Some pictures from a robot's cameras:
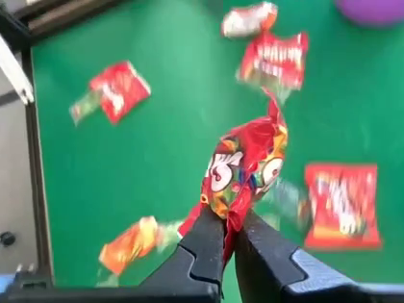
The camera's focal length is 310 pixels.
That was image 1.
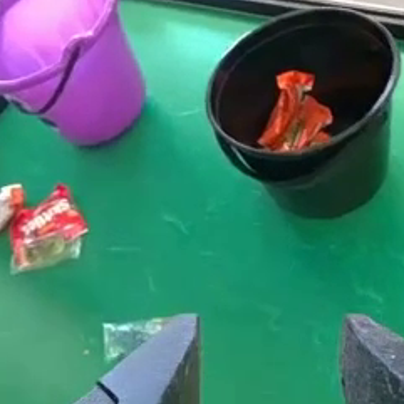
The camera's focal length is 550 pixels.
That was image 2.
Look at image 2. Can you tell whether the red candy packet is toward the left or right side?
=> Left
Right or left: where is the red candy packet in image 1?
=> Right
